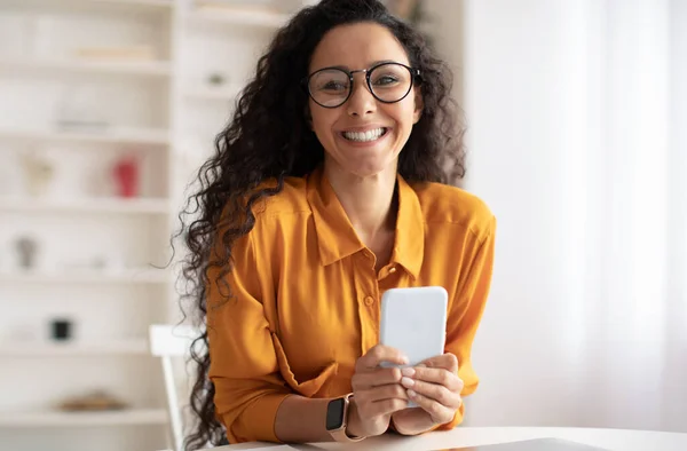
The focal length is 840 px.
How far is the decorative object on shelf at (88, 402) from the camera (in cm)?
416.0
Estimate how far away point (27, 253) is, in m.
4.164
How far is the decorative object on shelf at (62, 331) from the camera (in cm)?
415.6
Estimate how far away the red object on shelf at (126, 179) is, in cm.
426.2
